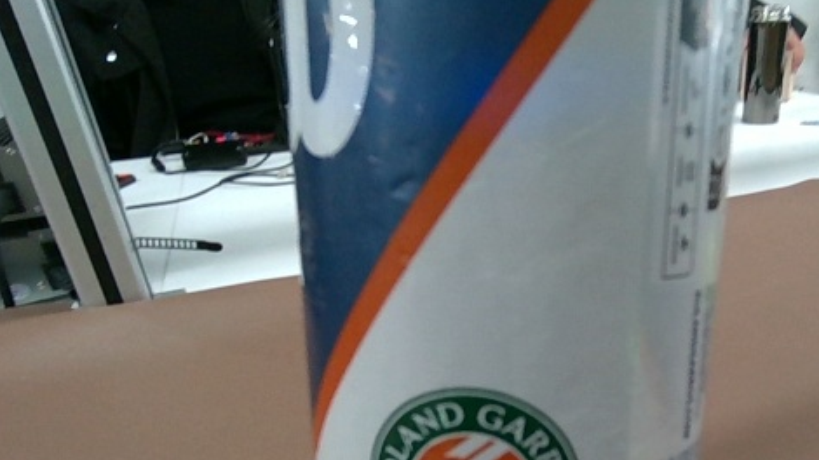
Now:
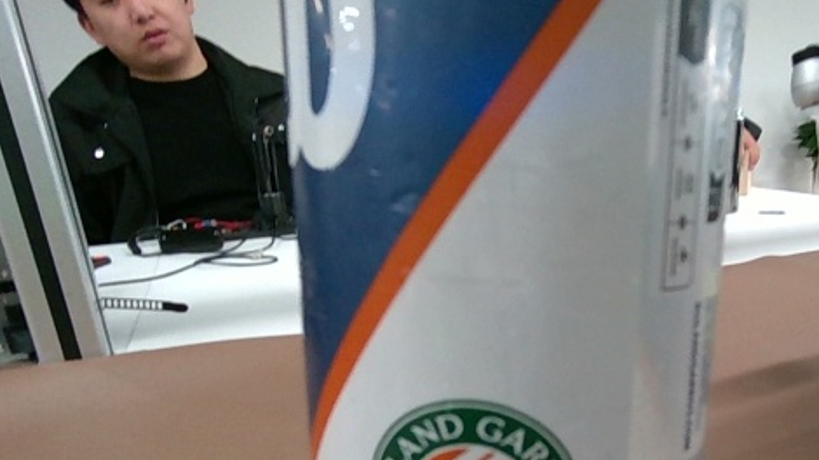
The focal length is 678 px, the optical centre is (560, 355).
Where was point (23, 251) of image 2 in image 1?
[51, 185]
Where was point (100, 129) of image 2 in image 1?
[110, 31]
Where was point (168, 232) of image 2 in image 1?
[190, 147]
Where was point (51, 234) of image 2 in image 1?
[78, 168]
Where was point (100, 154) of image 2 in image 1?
[112, 57]
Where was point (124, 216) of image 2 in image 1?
[143, 125]
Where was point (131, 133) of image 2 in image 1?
[143, 34]
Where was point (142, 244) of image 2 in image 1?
[164, 160]
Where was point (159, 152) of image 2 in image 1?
[173, 57]
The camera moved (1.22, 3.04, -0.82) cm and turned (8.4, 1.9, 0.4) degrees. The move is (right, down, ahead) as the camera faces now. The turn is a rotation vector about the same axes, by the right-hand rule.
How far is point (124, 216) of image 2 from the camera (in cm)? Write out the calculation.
Same point in image 1: (143, 125)
Lens distortion: small
Corrected for the turn = (143, 125) rotated by (-8.4, -1.9, -0.4) degrees = (127, 231)
Parallax in y = 231 - 216 = 15 px
Pixels from centre = 231 - 355 = -124 px
Depth = (focal length · move down - pixels from centre · move ahead) / parallax = (678 · 3.04 - (-124) · (-0.82)) / 15 = (2061.12 - 101.68) / 15 = 1959.44 / 15 = 130.6 cm
